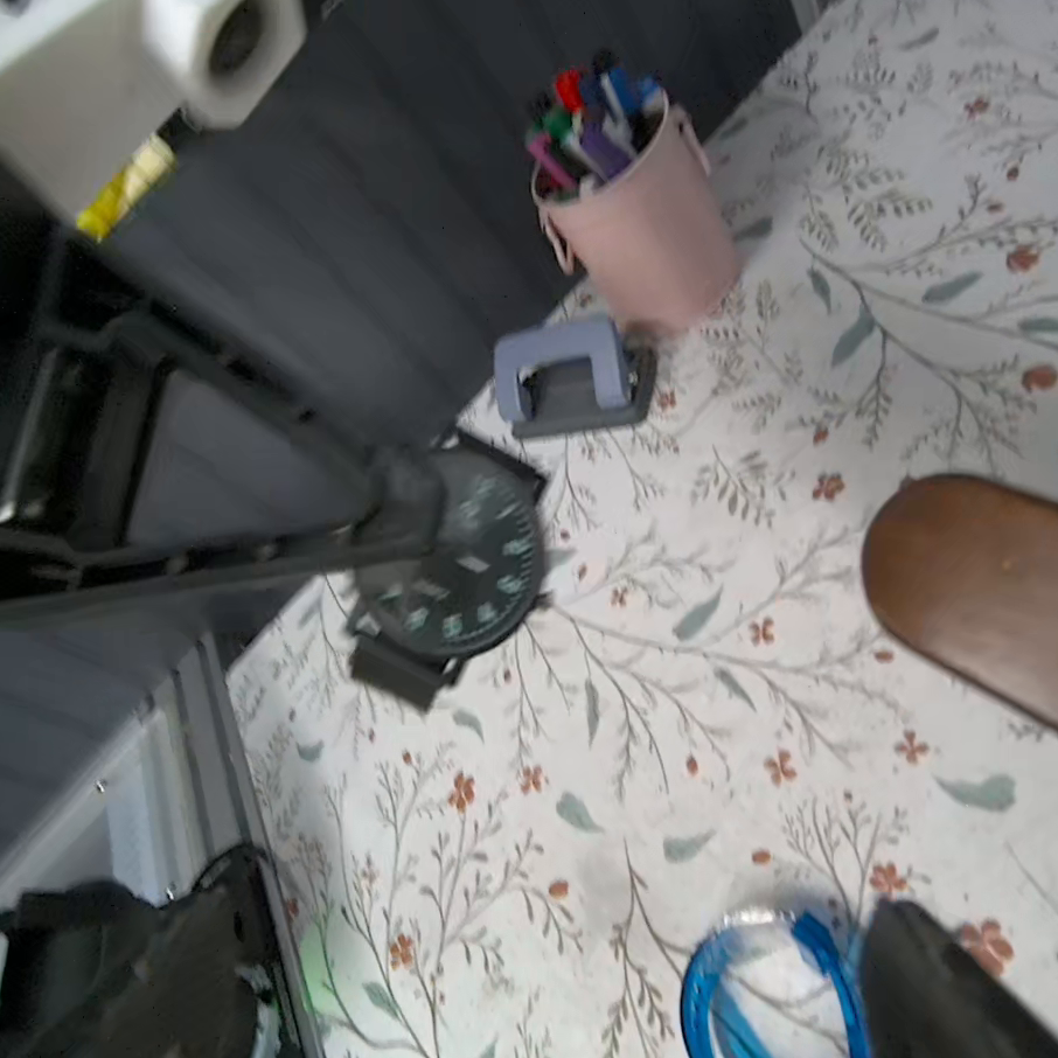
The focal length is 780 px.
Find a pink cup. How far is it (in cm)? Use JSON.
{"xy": [646, 234], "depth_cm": 46.9}
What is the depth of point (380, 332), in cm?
62.2
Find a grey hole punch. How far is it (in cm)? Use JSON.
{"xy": [577, 380], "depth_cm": 53.6}
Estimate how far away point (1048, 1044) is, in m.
0.070
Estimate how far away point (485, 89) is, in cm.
58.4
